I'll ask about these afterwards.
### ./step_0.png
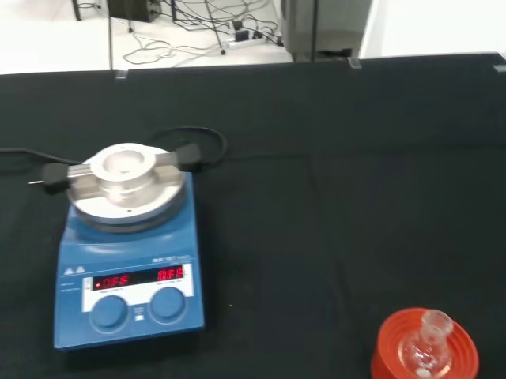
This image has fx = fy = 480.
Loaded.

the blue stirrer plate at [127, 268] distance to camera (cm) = 56.0
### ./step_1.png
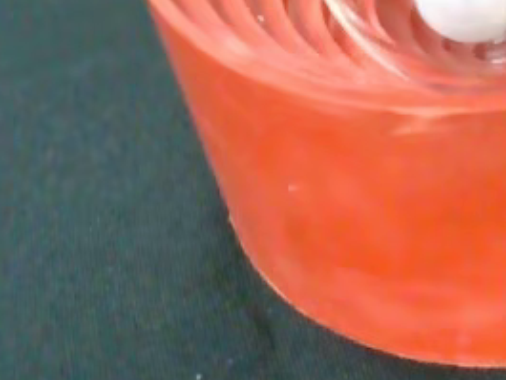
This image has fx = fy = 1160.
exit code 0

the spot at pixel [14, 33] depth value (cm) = 22.8
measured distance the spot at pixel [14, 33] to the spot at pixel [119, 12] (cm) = 2.0
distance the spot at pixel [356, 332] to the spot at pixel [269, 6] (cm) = 4.6
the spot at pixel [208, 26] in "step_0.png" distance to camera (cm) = 305.2
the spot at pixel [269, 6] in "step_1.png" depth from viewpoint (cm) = 16.0
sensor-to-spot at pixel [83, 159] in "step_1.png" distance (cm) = 20.0
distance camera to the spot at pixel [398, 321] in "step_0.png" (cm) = 50.2
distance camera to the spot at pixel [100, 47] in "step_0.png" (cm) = 281.3
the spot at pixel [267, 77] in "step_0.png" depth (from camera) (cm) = 100.4
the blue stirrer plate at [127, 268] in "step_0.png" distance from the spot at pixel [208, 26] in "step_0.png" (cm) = 273.5
